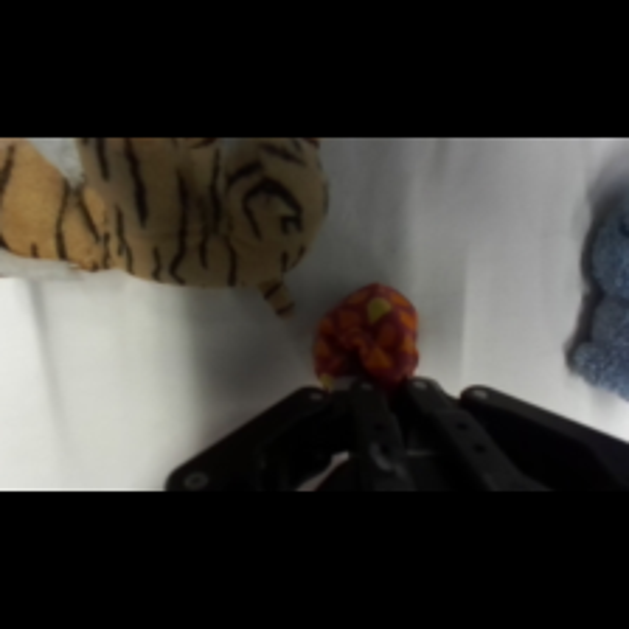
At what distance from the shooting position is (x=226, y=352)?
174 mm

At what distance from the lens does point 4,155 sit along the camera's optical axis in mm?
110

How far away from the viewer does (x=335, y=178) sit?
0.17 metres

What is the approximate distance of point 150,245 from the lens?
0.12 m

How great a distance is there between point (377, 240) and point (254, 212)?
93 millimetres

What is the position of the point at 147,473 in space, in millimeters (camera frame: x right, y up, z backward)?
(-89, -82, -179)

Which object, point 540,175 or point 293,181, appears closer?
point 293,181

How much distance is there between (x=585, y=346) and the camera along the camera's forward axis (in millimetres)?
190

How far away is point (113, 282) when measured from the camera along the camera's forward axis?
0.535 ft

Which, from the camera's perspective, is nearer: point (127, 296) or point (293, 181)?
point (293, 181)

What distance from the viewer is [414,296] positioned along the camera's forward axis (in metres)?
0.18

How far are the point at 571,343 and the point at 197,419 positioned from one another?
0.22 m

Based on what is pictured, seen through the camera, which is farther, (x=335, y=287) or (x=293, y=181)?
(x=335, y=287)

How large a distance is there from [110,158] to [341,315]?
9.8 centimetres

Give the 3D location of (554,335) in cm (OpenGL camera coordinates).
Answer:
(13.9, -1.0, -19.7)

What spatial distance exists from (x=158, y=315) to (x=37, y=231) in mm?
59

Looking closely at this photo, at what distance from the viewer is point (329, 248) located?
0.569 feet

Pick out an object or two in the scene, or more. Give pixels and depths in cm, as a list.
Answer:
- tiger plush (169, 203): 10.5 cm
- red ball (369, 335): 14.1 cm
